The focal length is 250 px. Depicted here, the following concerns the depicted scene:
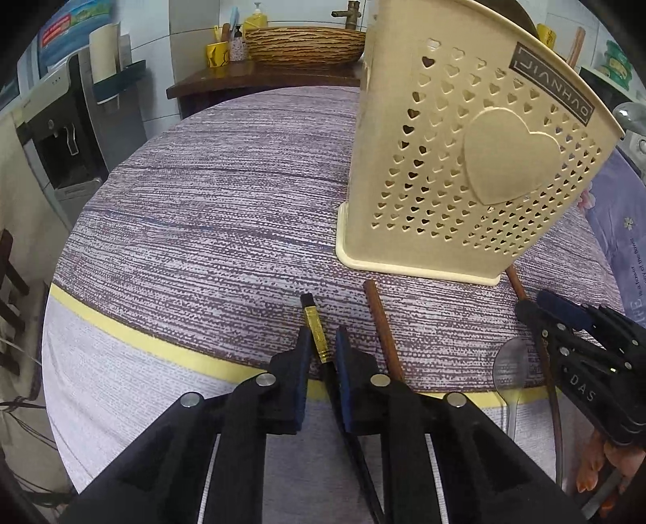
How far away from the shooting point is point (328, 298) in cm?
14.4

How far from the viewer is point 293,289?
5.72 inches

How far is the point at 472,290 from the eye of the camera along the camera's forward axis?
0.157 meters

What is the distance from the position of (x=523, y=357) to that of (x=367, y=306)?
0.128 metres

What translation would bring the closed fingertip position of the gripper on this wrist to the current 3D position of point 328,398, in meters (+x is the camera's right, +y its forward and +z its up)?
(0.003, -0.018, -0.029)

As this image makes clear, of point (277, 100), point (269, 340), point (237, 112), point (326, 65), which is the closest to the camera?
point (269, 340)

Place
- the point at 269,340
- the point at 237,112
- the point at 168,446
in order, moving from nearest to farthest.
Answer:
1. the point at 168,446
2. the point at 269,340
3. the point at 237,112

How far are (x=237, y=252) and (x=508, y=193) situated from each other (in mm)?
163

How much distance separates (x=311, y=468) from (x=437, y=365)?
88mm

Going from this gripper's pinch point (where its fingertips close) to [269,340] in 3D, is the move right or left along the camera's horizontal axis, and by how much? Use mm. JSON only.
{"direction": "left", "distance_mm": 29}

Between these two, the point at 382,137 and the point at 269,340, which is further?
the point at 269,340

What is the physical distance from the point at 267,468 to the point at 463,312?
5.89 inches

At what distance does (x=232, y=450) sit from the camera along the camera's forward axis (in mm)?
49

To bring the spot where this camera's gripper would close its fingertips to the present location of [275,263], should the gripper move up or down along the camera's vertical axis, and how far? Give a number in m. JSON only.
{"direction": "up", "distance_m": 0.040}

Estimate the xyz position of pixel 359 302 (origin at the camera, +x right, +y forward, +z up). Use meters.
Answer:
(0.021, 0.145, -0.019)

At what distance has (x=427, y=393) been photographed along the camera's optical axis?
0.381 feet

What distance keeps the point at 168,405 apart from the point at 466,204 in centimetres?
18.5

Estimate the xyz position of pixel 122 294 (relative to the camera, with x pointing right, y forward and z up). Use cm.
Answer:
(-13.9, 12.9, -1.7)

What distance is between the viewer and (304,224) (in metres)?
0.175

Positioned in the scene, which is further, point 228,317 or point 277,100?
point 277,100

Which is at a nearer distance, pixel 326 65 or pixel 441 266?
pixel 441 266

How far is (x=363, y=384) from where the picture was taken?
8.0 centimetres

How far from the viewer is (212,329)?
0.413 feet

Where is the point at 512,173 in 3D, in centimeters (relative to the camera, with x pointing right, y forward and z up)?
(8.5, 8.1, 4.4)

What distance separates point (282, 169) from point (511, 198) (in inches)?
7.27

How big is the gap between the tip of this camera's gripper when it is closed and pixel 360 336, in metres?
0.020

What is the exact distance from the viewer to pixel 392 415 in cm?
6.2
